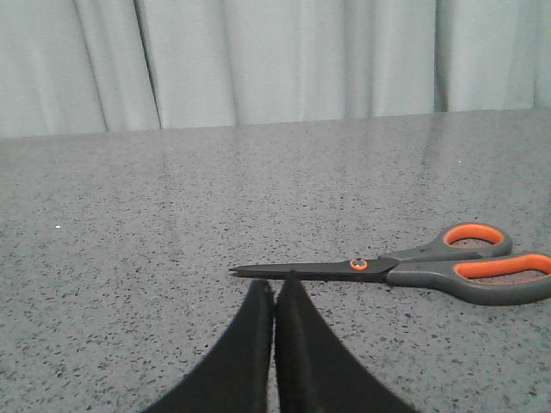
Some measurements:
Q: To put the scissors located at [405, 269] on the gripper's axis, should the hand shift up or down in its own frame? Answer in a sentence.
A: Move the gripper down.
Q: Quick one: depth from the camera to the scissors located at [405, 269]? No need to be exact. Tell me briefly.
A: About 26cm.
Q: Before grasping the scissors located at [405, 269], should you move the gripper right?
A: Yes
